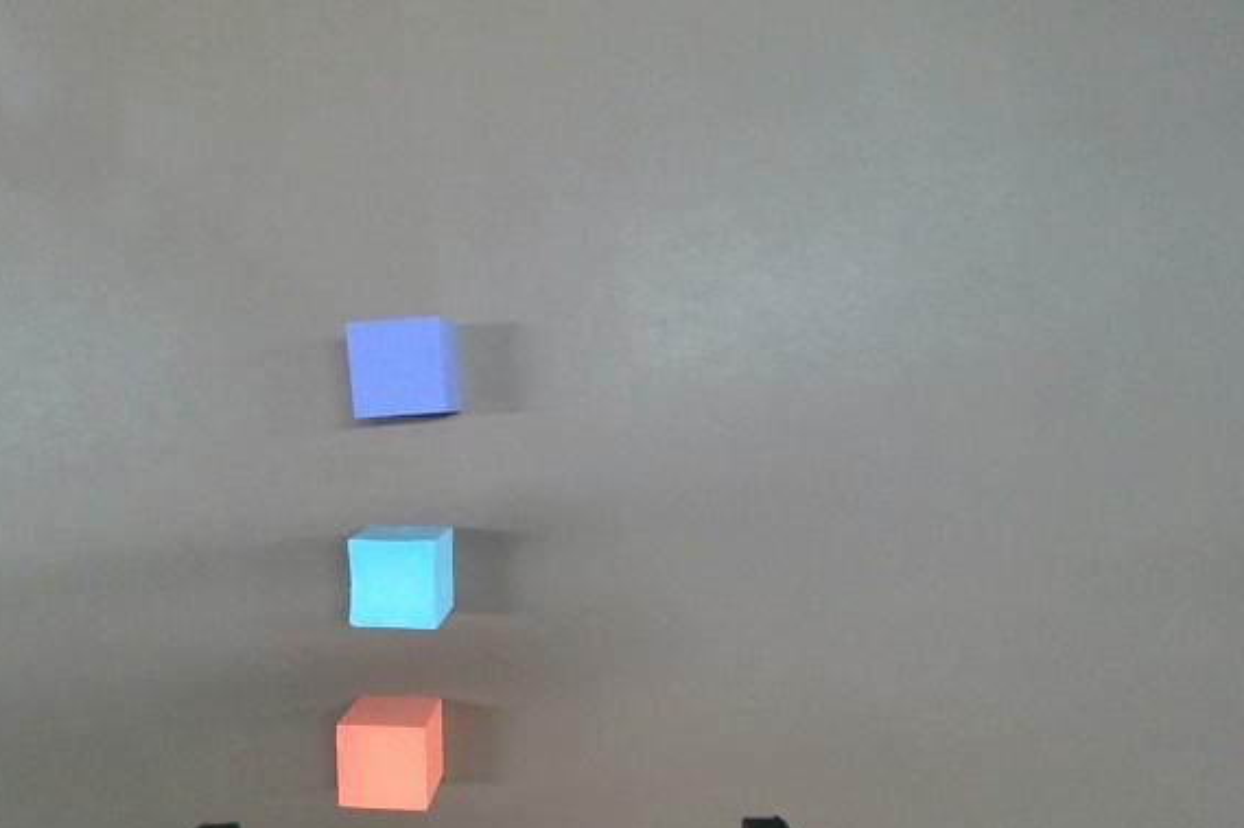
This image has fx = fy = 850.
Query: Check whether the width of the small sky-blue foam-looking cube at (401, 562) is under 3 cm. Reply YES or NO.
Result: NO
Query: Tell me how far into the scene the orange block sits, measured from the camera.
Result: 57 cm
Query: At what distance from the camera does the small sky-blue foam-looking cube at (401, 562) appear?
Result: 54 cm
